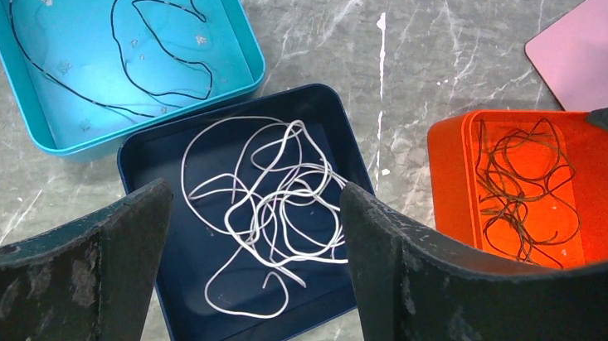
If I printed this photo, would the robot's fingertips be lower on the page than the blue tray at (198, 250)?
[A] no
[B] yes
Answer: [A] no
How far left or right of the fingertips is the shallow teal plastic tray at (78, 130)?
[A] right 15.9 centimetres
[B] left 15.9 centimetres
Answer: [B] left 15.9 centimetres
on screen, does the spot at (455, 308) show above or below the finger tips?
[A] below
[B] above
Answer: [A] below
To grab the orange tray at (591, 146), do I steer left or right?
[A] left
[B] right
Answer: [B] right
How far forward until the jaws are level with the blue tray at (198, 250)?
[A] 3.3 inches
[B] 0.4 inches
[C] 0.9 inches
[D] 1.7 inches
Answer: [D] 1.7 inches
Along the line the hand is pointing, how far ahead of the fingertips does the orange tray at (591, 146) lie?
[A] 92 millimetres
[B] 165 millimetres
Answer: [B] 165 millimetres
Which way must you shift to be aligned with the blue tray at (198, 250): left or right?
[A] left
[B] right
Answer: [A] left
